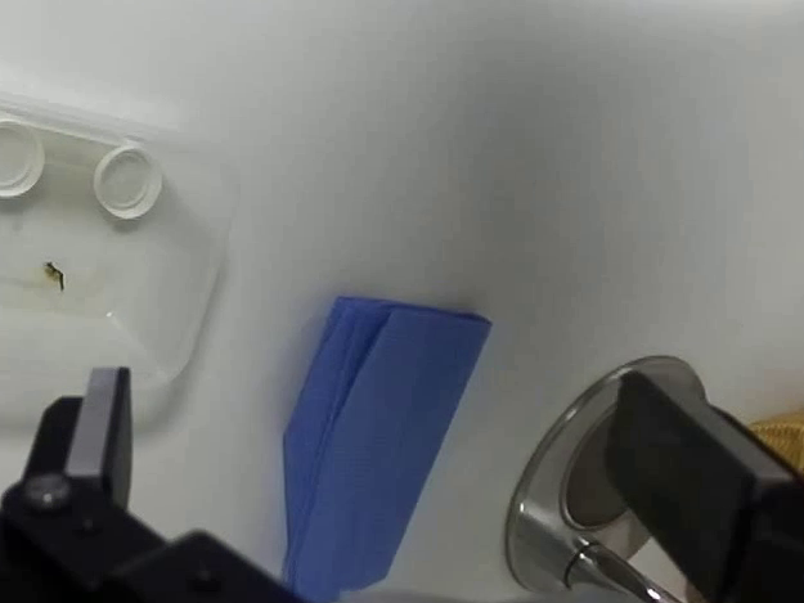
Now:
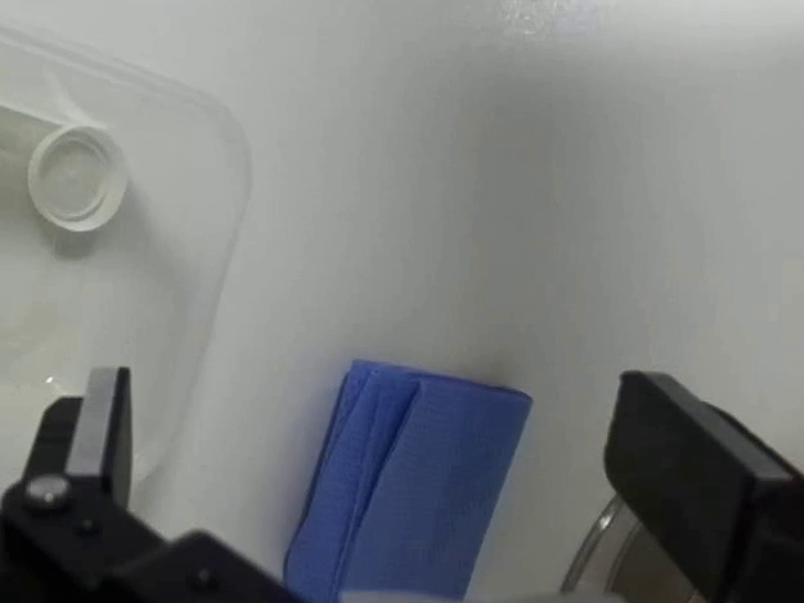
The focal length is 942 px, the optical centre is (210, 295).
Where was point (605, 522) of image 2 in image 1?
[569, 415]
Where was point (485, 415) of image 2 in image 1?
[448, 338]
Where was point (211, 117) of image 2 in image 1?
[227, 131]
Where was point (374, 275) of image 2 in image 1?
[358, 234]
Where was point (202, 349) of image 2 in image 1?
[221, 290]
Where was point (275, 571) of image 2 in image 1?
[279, 444]
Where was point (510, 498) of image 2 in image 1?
[477, 397]
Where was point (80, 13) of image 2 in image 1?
[130, 70]
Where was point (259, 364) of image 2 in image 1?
[265, 300]
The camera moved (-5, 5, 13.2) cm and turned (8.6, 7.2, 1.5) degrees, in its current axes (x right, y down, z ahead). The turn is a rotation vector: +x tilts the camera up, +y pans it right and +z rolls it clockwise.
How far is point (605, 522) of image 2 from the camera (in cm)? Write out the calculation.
In image 1: (569, 415)
Lens distortion: small
Without the rotation = (569, 415) rotated by (-8.6, -7.2, -1.5) degrees = (452, 547)
Disparity in x = 452 − 605 = -153 px
Pixels from centre = 452 − 210 = 242 px
Depth = (focal length × move right − pixels from centre × move ahead) ÷ disparity = (942 × (-5) − 242 × 13.2) ÷ (-153) = (-4710 − 3194.4) ÷ (-153) = -7904.4 ÷ (-153) = 51.7 cm
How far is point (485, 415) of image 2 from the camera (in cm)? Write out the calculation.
In image 1: (448, 338)
Lens distortion: small
Without the rotation = (448, 338) rotated by (-8.6, -7.2, -1.5) degrees = (331, 474)
Disparity in x = 331 − 485 = -154 px
Pixels from centre = 331 − 210 = 121 px
Depth = (focal length × move right − pixels from centre × move ahead) ÷ disparity = (942 × (-5) − 121 × 13.2) ÷ (-154) = (-4710 − 1597.2) ÷ (-154) = -6307.2 ÷ (-154) = 41.0 cm
